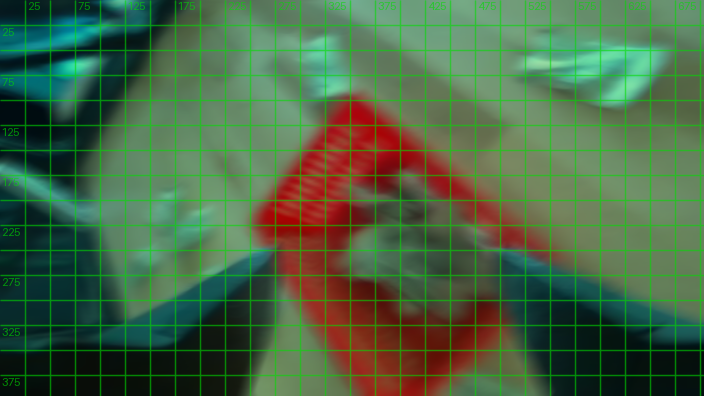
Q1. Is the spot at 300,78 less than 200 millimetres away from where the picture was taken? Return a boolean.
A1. false

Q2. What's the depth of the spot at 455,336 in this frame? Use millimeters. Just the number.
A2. 213

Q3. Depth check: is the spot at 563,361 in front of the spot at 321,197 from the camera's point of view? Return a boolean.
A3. true

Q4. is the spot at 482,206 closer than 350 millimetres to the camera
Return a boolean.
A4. true

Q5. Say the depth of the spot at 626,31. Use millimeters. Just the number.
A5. 199

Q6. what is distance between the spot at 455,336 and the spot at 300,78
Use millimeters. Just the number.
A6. 247

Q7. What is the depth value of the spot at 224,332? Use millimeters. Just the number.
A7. 73

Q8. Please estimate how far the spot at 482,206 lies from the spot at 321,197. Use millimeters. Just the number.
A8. 117

